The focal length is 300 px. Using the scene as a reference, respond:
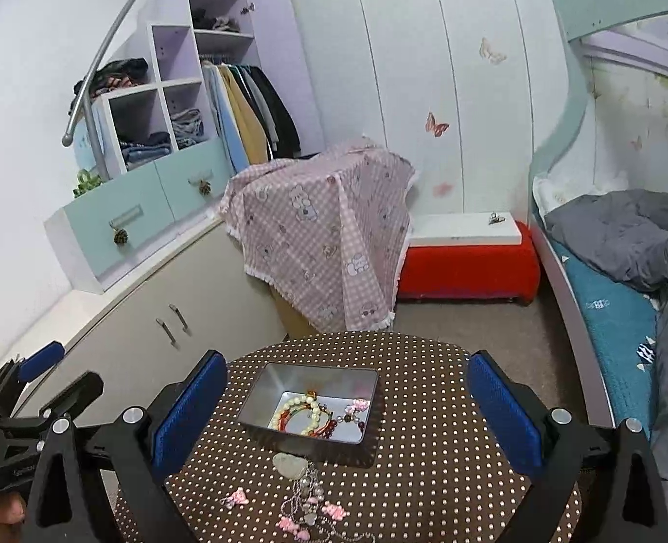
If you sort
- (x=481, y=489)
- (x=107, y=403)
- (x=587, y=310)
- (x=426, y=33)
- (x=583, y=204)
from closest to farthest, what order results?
(x=481, y=489)
(x=107, y=403)
(x=587, y=310)
(x=583, y=204)
(x=426, y=33)

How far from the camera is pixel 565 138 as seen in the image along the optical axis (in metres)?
1.060

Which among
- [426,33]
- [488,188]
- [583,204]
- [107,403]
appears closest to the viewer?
[107,403]

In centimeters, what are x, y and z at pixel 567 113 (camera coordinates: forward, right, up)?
(98.8, 114.2, 78.6)

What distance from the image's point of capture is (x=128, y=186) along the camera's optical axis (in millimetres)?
761

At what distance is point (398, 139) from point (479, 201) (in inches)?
21.45

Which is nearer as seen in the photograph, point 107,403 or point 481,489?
point 481,489

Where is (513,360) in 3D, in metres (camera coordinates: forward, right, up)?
(1.064, 0.754, -0.381)

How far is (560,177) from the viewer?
116.3 centimetres

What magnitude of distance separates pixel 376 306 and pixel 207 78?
3.841 ft

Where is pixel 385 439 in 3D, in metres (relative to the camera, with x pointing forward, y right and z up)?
(0.298, 0.056, -0.190)

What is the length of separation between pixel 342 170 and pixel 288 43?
952 mm

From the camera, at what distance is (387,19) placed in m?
1.081

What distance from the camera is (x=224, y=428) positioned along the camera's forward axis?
0.350m

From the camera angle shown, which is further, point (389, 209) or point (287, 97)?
point (287, 97)

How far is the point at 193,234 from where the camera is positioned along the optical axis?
95.4 centimetres

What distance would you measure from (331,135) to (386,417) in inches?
59.86

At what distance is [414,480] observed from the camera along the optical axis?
0.246 meters

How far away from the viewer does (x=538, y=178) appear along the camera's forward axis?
120.7cm

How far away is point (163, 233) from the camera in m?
0.915

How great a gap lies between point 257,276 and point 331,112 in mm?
964

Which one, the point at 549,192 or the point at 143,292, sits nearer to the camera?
the point at 143,292

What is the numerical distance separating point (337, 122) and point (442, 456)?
62.20 inches
